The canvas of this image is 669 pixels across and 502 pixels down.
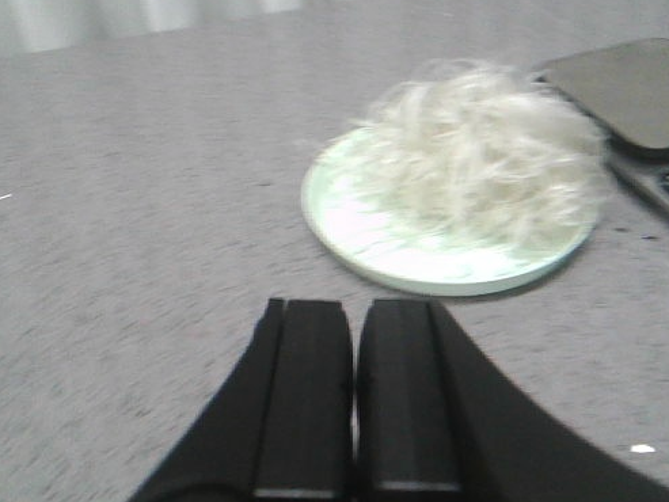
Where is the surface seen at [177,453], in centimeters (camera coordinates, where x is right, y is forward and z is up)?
(-1.8, 7.8, -2.3)

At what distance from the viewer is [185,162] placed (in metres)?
0.52

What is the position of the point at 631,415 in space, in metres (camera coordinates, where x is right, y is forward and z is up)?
(0.138, 0.314, -0.076)

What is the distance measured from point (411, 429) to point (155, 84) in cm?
59.8

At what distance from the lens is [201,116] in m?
0.57

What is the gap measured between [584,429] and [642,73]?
1.006ft

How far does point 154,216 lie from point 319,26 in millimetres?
347

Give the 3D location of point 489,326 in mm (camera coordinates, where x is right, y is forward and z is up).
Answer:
(83, 362, -40)

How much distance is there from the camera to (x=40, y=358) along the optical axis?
37.3 centimetres

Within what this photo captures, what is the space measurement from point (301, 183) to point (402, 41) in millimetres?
266

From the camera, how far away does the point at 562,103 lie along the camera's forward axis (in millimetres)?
376

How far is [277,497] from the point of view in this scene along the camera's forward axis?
0.07 meters

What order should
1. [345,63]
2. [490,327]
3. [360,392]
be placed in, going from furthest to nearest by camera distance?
1. [345,63]
2. [490,327]
3. [360,392]

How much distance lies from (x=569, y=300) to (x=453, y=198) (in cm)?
8.5

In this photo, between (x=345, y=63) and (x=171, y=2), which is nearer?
(x=345, y=63)

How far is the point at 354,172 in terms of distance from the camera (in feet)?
1.48

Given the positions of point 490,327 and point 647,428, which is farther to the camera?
point 490,327

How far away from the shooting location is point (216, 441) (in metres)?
0.08

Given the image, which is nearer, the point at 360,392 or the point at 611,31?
the point at 360,392

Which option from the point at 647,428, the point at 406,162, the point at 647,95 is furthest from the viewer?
the point at 647,95

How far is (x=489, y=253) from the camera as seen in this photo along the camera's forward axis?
1.290ft

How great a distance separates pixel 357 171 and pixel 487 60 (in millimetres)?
248

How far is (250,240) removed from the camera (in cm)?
43.5
